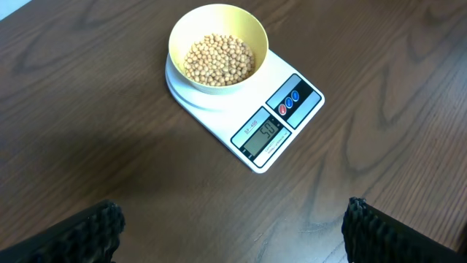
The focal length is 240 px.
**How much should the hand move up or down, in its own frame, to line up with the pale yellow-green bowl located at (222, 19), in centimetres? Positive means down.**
-7

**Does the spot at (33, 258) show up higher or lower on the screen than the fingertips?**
lower

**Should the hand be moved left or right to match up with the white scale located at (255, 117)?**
right

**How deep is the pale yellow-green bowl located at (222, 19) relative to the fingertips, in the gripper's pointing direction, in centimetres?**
28

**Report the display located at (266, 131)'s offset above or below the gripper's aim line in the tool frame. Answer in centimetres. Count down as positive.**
7

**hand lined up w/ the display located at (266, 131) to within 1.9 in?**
no

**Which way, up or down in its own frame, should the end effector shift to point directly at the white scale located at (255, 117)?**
down

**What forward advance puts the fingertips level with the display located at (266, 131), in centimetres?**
21

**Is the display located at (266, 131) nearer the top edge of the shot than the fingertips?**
yes

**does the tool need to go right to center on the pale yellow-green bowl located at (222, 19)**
no

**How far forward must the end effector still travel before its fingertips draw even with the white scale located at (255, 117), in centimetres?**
22

